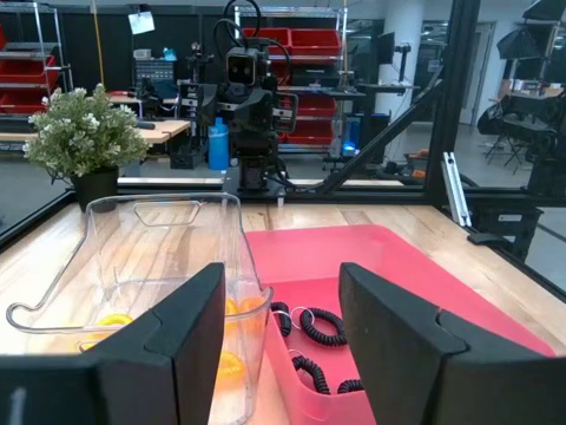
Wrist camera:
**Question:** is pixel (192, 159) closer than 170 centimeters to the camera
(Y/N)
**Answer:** N

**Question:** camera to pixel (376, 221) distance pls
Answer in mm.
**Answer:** Pixel (376, 221) sits about 704 millimeters away.

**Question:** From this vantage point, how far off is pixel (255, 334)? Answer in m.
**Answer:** That's 0.313 meters.

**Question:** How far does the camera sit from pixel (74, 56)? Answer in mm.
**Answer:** It's roughly 3562 millimeters from the lens.

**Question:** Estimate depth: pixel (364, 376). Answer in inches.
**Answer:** Around 3.6 inches.

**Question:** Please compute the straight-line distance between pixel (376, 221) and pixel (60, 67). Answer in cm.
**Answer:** That's roughly 389.6 centimeters.

